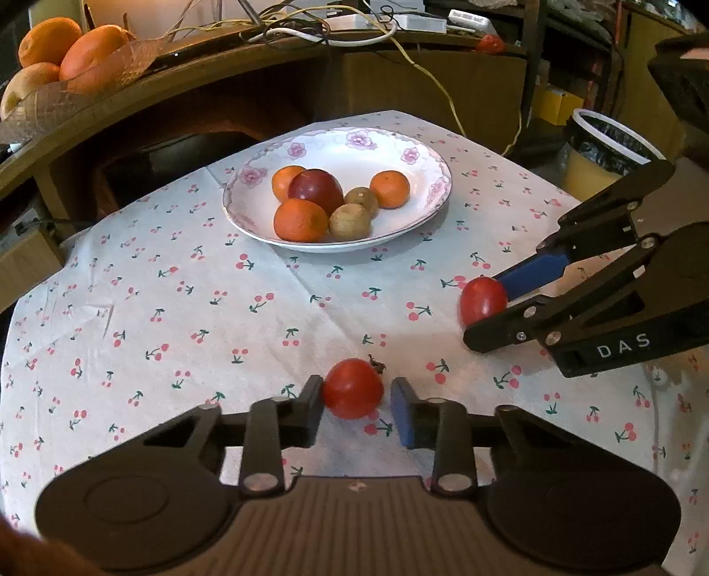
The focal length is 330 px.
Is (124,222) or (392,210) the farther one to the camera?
(124,222)

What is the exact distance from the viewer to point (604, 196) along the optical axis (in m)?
0.14

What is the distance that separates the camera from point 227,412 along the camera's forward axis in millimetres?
164

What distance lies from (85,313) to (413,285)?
0.27m

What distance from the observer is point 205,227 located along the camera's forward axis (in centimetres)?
26.6

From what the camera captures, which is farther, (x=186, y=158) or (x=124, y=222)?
(x=186, y=158)

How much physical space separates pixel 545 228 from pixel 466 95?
0.38 meters

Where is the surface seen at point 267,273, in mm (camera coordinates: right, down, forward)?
(-63, -24, 228)

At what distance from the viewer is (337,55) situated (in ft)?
1.17

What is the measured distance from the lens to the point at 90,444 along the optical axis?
0.467 feet

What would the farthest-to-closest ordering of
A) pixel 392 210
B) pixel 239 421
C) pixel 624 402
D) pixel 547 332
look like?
pixel 392 210 → pixel 624 402 → pixel 547 332 → pixel 239 421

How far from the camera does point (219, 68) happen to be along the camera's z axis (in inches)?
10.49

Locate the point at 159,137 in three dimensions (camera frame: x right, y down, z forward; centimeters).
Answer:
(-25.6, -21.9, 32.9)

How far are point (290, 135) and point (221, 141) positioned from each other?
3.99 inches

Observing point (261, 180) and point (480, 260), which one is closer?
point (480, 260)

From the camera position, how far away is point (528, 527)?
42mm

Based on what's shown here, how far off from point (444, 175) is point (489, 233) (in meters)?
0.06

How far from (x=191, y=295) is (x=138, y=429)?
10.3 centimetres

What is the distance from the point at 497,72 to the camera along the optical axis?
474 mm

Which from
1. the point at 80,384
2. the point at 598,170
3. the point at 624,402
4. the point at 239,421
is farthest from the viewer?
the point at 598,170

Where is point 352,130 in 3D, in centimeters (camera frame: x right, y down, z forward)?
(-0.4, -17.7, 29.8)

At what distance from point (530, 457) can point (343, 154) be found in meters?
0.31

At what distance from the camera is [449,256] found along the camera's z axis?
22.9 centimetres
